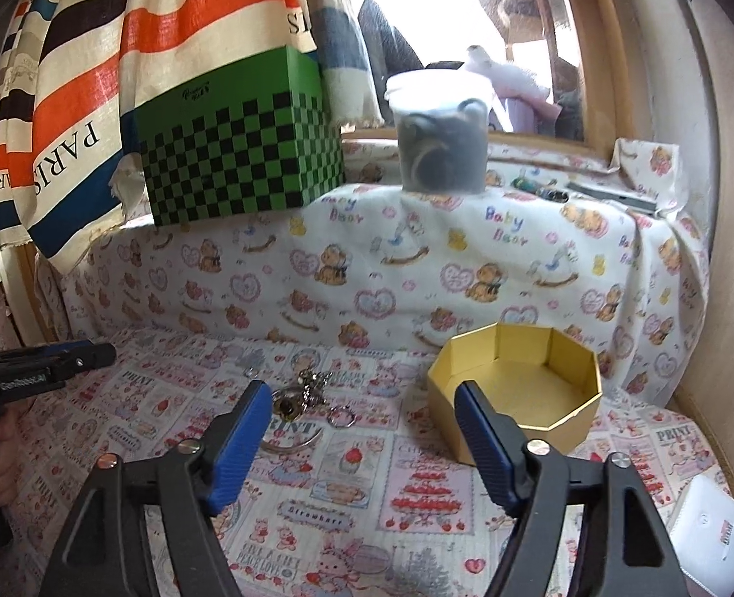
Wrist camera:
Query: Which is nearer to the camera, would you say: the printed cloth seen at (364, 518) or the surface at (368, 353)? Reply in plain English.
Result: The printed cloth seen at (364, 518), by the look of it.
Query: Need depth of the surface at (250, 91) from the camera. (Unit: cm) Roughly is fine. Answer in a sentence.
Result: That's 18 cm.
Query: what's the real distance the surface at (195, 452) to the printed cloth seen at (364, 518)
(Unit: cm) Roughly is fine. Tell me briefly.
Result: About 12 cm, straight-line.
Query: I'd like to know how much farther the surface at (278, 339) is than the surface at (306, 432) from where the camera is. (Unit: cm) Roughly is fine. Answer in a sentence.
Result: My estimate is 12 cm.
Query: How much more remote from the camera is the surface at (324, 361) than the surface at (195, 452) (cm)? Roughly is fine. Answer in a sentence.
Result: That's about 22 cm.
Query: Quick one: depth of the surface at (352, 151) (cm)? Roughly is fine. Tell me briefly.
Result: Estimated at 32 cm.
